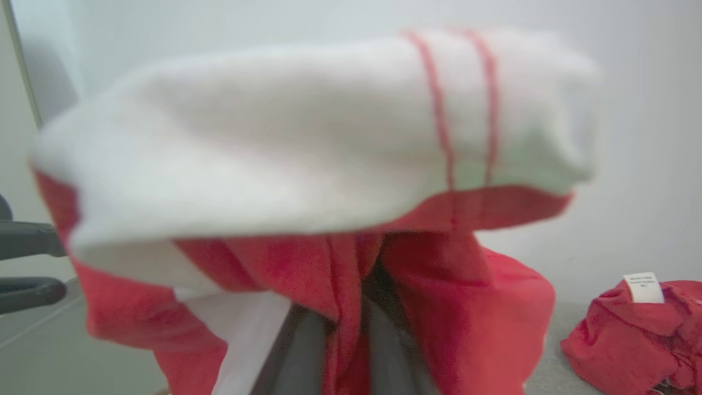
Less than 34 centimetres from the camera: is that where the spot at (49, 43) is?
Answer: nope
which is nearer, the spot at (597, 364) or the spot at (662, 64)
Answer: the spot at (597, 364)
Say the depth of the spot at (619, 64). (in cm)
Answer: 42.9 centimetres
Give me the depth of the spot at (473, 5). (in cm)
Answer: 46.8 centimetres
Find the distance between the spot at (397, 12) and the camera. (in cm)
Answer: 50.5 centimetres
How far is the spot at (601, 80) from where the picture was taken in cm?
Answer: 44.1 centimetres
